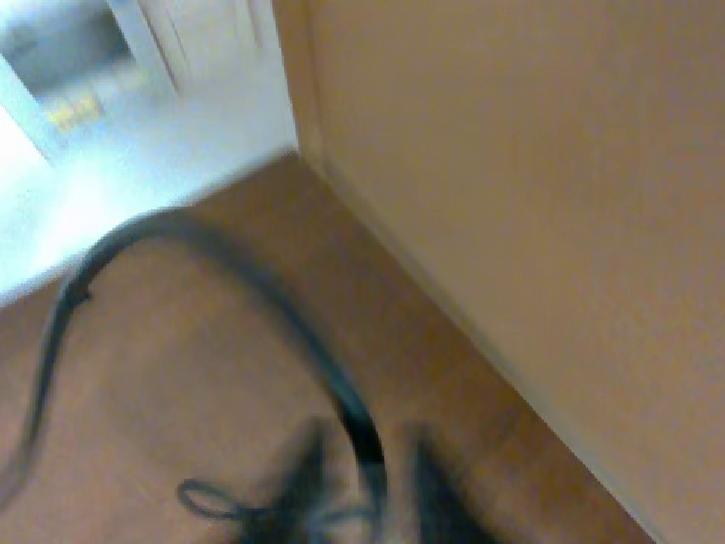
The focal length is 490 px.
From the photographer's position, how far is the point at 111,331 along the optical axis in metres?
0.495

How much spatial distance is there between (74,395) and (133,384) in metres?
0.054

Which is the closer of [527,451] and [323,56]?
[527,451]

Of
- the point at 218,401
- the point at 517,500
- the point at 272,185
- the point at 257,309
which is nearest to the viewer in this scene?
the point at 517,500

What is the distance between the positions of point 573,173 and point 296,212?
1.135ft

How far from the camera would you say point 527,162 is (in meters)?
0.316

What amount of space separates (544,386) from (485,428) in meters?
0.068

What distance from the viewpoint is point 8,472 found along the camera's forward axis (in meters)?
0.430

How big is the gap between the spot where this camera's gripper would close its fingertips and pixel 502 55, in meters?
0.265

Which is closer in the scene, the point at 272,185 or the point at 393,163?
the point at 393,163

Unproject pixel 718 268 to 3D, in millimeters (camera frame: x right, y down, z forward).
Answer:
(180, -2, 241)

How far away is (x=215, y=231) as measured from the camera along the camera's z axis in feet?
1.823

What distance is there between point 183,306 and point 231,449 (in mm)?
157

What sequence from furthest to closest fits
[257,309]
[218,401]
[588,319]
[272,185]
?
[272,185], [257,309], [218,401], [588,319]

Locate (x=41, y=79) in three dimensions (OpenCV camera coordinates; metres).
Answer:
(-0.247, -0.148, 0.379)

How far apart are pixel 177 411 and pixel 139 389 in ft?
0.147

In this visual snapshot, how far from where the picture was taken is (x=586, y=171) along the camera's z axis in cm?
27.9

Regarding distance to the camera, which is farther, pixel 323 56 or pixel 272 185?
pixel 272 185

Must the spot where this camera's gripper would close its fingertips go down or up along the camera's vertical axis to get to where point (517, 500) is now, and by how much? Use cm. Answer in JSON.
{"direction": "down", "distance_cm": 16.3}

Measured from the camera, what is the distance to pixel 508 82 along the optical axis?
29.4 cm

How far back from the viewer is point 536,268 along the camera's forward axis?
0.361m

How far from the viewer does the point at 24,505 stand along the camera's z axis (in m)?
0.417

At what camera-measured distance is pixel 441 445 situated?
0.442m

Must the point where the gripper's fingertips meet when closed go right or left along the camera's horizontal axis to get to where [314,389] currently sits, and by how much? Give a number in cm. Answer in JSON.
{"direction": "left", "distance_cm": 4.7}

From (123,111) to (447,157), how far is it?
0.960ft

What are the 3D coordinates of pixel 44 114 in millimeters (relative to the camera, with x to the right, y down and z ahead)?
(-259, -129, 401)

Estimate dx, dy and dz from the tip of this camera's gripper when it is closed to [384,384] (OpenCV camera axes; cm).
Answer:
(1.9, 7.3, 37.4)
